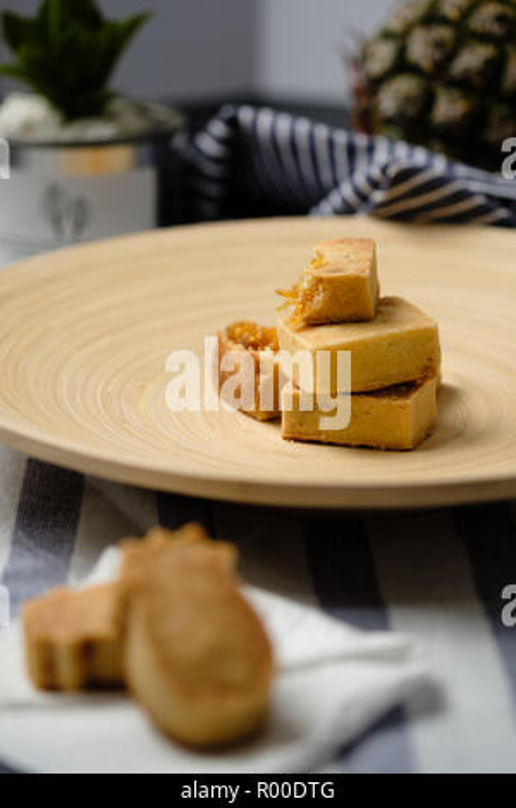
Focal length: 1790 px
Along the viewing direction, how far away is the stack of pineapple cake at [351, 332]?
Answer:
24 inches
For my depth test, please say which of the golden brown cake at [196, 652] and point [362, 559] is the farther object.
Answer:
point [362, 559]
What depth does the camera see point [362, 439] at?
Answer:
24 inches
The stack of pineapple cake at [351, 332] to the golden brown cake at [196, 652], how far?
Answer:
8 inches
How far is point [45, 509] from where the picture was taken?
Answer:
24 inches
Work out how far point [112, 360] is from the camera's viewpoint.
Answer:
27 inches
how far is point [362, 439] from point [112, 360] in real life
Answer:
5 inches
